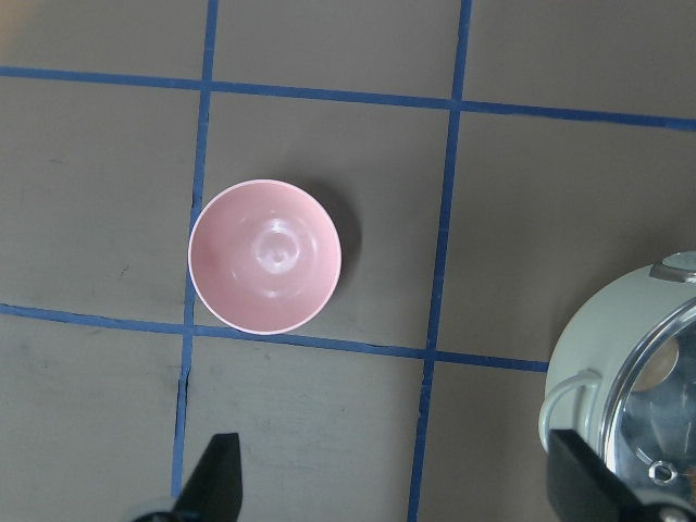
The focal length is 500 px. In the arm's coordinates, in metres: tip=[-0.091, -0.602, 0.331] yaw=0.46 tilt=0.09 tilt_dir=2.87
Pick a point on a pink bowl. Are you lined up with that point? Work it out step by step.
Pink bowl: at (264, 247)
Spot straight below the gripper: (387, 307)
Gap right in the picture ≈ -0.117 m
Gap up in the picture ≈ 0.060 m
Picture right, in the arm's axes = (cos(yaw), sin(yaw)) = (cos(0.46), sin(0.46)) = (0.896, 0.444)
Picture up, in the arm's axes = (-sin(yaw), cos(yaw)) = (-0.444, 0.896)
Move = gap right × picture right + gap up × picture up = -0.117 × (0.896, 0.444) + 0.060 × (-0.444, 0.896) = (-0.131, 0.002) m
Goal = tip + move = (-0.091, -0.602) + (-0.131, 0.002) = (-0.222, -0.600) m
Length of the move = √((-0.131)² + 0.002²) = 0.131 m
Lined up (within 0.02 m)? 0.131 ≥ 0.02, so no
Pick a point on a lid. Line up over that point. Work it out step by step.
Lid: at (648, 424)
Spot straight below the gripper: (387, 307)
Gap right in the picture ≈ 0.225 m
Gap up in the picture ≈ -0.097 m
Picture right, in the arm's axes = (cos(yaw), sin(yaw)) = (cos(0.46), sin(0.46)) = (0.896, 0.444)
Picture up, in the arm's axes = (-sin(yaw), cos(yaw)) = (-0.444, 0.896)
Move = gap right × picture right + gap up × picture up = 0.225 × (0.896, 0.444) + (-0.097) × (-0.444, 0.896) = (0.245, 0.013) m
Goal = tip + move = (-0.091, -0.602) + (0.245, 0.013) = (0.154, -0.589) m
Length of the move = √(0.245² + 0.013²) = 0.245 m
Lined up already (within 0.02 m)? 0.245 ≥ 0.02, so no
